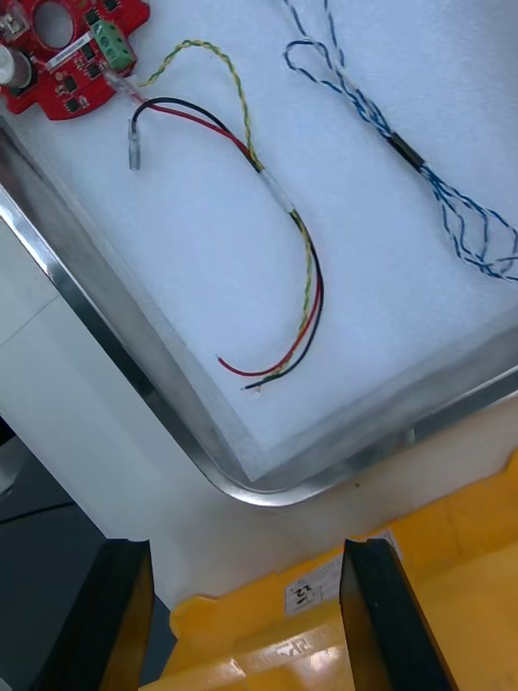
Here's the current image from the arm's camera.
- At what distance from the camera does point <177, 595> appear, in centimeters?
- Its depth is about 30.0 centimeters.
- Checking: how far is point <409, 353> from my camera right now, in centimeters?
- I'd estimate 21.6 centimeters.
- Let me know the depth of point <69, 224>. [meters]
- Maybe 0.223 meters.
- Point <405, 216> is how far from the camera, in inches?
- It's roughly 7.8 inches from the lens.
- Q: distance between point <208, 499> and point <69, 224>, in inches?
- Best guess: 7.2 inches.
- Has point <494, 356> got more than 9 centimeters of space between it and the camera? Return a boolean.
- True
